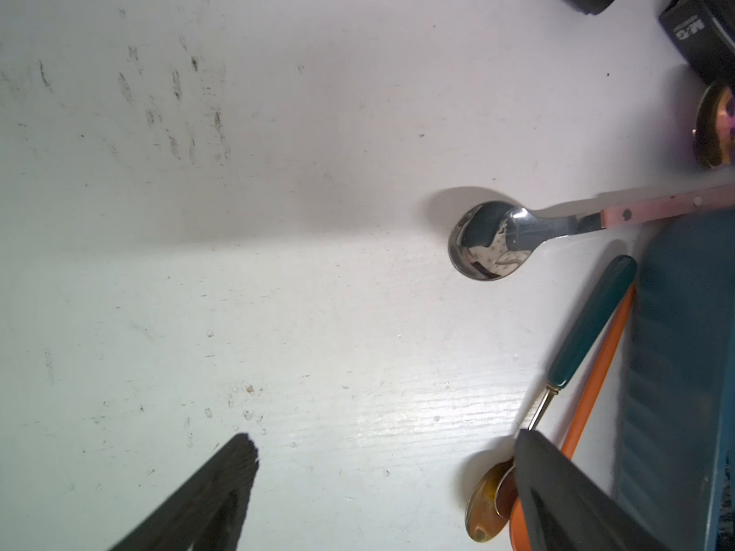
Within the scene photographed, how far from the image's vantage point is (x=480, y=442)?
0.635ft

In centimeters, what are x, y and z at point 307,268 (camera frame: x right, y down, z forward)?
(-3.4, -0.4, 17.8)

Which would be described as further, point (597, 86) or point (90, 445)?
point (90, 445)

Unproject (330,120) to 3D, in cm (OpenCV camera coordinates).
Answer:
(-1.9, -7.9, 16.8)

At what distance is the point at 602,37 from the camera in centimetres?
16.1

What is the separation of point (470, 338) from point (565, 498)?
11.6cm

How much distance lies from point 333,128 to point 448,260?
9.4 cm

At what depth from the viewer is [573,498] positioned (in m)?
0.07

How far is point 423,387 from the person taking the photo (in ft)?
0.62

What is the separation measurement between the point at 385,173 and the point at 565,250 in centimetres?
11.5

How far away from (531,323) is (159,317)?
217mm

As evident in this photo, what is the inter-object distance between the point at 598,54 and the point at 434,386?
0.20 m

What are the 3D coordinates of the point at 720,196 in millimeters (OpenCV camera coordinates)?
(211, -44, 168)

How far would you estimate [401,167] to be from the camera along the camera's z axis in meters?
0.17

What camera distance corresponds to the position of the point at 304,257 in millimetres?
178

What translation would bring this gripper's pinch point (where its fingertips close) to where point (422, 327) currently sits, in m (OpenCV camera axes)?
(0.026, -0.021, 0.087)

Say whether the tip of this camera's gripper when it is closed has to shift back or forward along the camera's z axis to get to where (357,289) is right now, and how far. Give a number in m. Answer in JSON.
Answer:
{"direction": "forward", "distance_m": 0.084}

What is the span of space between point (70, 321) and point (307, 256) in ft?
0.44

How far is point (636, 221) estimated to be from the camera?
0.544ft

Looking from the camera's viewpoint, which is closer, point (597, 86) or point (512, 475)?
point (597, 86)

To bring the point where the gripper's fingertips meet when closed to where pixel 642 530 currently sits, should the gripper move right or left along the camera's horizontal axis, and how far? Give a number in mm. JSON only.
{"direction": "right", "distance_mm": 46}

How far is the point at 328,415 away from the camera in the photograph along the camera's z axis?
19.0 centimetres

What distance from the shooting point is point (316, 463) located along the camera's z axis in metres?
0.20

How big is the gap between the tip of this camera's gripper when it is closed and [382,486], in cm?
12.7

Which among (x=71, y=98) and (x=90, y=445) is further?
(x=90, y=445)
